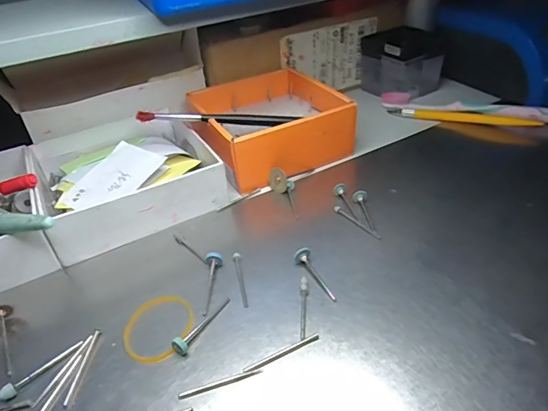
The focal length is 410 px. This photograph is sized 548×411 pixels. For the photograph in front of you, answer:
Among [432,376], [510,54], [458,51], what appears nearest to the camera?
[432,376]

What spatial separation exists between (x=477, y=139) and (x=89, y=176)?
0.360m

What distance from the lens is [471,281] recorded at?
248 mm

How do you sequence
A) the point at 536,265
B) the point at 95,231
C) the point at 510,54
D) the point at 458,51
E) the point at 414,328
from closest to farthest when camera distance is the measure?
the point at 414,328
the point at 536,265
the point at 95,231
the point at 510,54
the point at 458,51

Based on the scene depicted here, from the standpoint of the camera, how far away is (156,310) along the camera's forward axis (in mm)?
246

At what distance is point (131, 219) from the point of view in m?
0.297

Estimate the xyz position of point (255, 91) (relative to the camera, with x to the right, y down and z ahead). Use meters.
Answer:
(-0.019, -0.118, 0.429)

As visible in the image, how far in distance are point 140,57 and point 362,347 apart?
0.379 meters

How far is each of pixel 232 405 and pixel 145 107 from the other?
298mm

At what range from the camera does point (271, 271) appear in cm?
26.6

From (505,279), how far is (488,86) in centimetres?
29.4

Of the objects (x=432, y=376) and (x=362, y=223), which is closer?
(x=432, y=376)

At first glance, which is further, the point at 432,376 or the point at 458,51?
the point at 458,51

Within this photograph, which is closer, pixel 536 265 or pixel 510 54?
pixel 536 265

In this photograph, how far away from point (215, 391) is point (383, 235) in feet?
0.499

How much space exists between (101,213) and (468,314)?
0.238m

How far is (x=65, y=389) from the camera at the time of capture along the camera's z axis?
21.5 cm

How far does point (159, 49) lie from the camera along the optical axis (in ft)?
1.476

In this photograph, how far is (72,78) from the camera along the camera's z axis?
1.395 feet

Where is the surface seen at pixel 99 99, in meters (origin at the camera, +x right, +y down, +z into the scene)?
(-0.163, -0.099, 0.385)

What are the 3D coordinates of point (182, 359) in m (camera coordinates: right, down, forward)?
(-0.049, 0.084, 0.223)

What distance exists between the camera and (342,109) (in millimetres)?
347

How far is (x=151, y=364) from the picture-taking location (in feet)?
0.728
